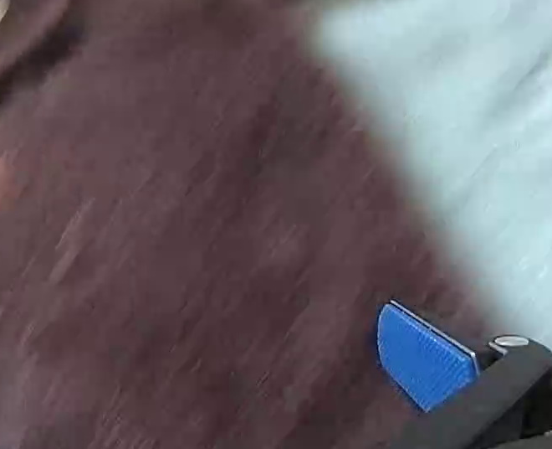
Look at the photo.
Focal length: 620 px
does the spot at (179, 311) sit closer to the lens than the spot at (212, 13) does
Return a boolean.
=> true
The spot at (94, 434) nearer to the lens than the spot at (438, 385)? Return a boolean.
=> false
Range to the spot at (344, 64)? A rough figure will do.
=> approximately 24 cm
Tell me the distance between the spot at (212, 13) and the spot at (344, 64). A rough figure will do.
=> approximately 7 cm
Tell me how far into the scene the spot at (223, 353) sits, measured from the camera. A rough figure will do.
=> approximately 18 cm
What depth does the camera see the spot at (186, 420) at? A rough figure will do.
=> approximately 17 cm
Next, the distance between the spot at (186, 420) and the spot at (179, 311). A rough figure will do.
=> approximately 4 cm
